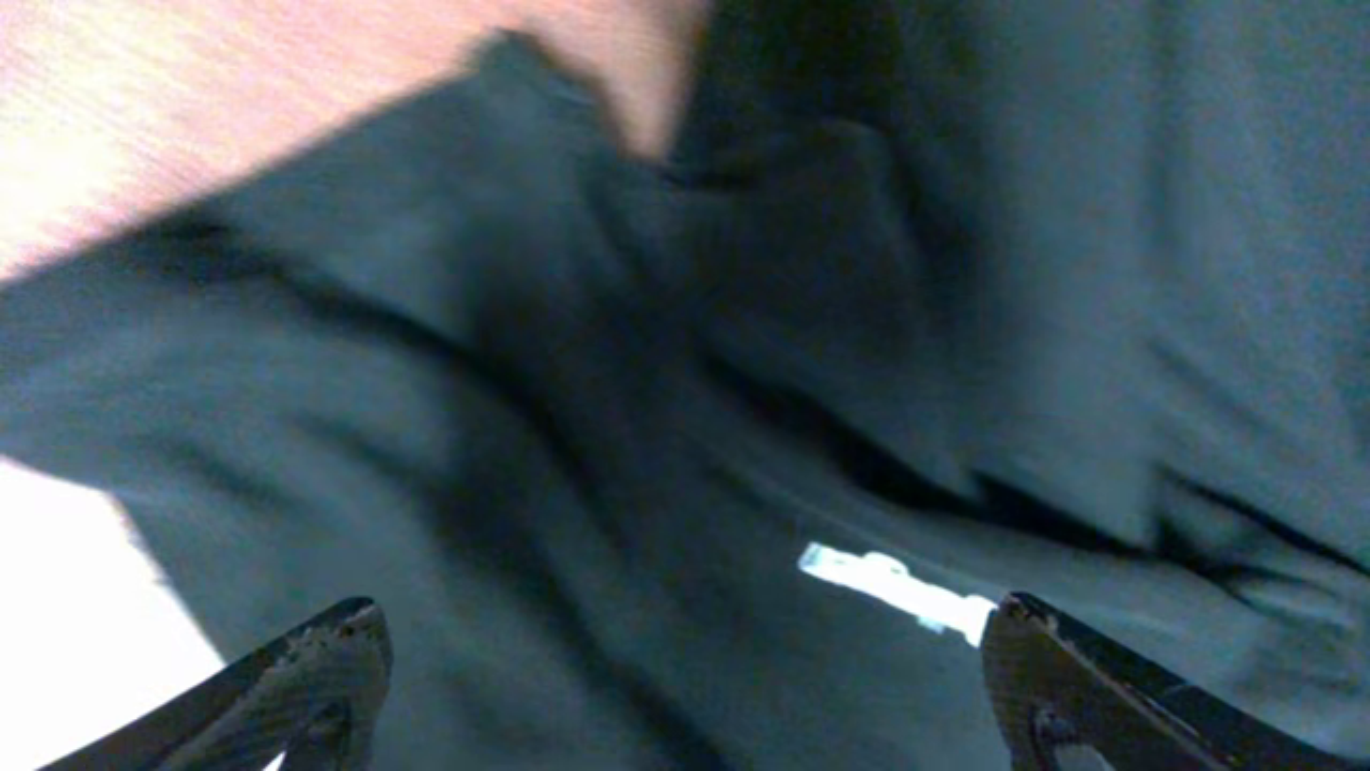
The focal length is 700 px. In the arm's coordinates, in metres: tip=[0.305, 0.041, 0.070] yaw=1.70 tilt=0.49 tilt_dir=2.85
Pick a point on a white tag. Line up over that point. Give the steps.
White tag: pixel (872, 575)
Spot straight below the gripper: (618, 516)
Offset right in the picture ≈ 0.068 m
Offset up in the picture ≈ -0.018 m
Picture right, in the arm's axes = (cos(yaw), sin(yaw)) = (cos(1.70), sin(1.70)) = (-0.129, 0.992)
Picture up, in the arm's axes = (-sin(yaw), cos(yaw)) = (-0.992, -0.129)
Move = offset right * picture right + offset up * picture up = 0.068 * (-0.129, 0.992) + (-0.018) * (-0.992, -0.129) = (0.009, 0.070) m
New position = tip + move = (0.305, 0.041) + (0.009, 0.070) = (0.314, 0.111) m
Length of the move = sqrt(0.009^2 + 0.070^2) = 0.071 m
Lined up already (within 0.02 m)? 0.071 >= 0.02, so no
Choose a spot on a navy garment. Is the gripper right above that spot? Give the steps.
Navy garment: pixel (493, 378)
Spot straight below the gripper: (618, 516)
Offset right in the picture ≈ -0.030 m
Offset up in the picture ≈ 0.034 m
Picture right, in the arm's axes = (cos(yaw), sin(yaw)) = (cos(1.70), sin(1.70)) = (-0.129, 0.992)
Picture up, in the arm's axes = (-sin(yaw), cos(yaw)) = (-0.992, -0.129)
Move = offset right * picture right + offset up * picture up = -0.030 * (-0.129, 0.992) + 0.034 * (-0.992, -0.129) = (-0.030, -0.034) m
New position = tip + move = (0.305, 0.041) + (-0.030, -0.034) = (0.275, 0.007) m
Length of the move = sqrt((-0.030)^2 + (-0.034)^2) = 0.045 m
Lined up (within 0.02 m)? 0.045 >= 0.02, so no
